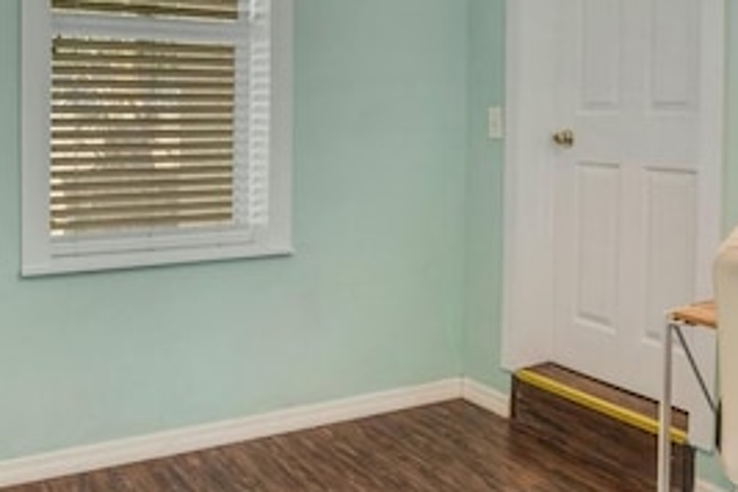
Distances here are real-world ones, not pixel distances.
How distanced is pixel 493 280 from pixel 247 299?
998 millimetres

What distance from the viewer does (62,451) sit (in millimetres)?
2911

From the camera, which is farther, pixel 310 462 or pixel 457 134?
pixel 457 134

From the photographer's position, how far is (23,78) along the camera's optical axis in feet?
8.73

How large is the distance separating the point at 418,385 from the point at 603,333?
0.80 m

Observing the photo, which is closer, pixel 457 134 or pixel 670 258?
pixel 670 258

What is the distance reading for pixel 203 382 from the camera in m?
3.13

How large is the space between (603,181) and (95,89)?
1.84 meters

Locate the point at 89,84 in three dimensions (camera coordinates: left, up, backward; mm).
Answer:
(929, 545, -2811)

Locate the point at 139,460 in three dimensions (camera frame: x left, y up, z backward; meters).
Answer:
(0.78, -0.71, -3.03)

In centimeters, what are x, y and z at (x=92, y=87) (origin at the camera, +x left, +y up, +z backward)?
(92, 54, -282)

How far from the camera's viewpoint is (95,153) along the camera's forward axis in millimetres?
2857

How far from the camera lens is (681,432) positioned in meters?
2.75

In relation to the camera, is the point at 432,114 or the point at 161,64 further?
the point at 432,114

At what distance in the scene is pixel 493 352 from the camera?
3517 millimetres

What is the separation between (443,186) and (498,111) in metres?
0.41

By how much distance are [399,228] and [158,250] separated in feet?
3.22

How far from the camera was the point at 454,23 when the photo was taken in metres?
3.46

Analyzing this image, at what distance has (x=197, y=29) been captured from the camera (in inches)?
117

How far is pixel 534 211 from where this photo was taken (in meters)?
3.37

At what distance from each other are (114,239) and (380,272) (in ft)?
3.46
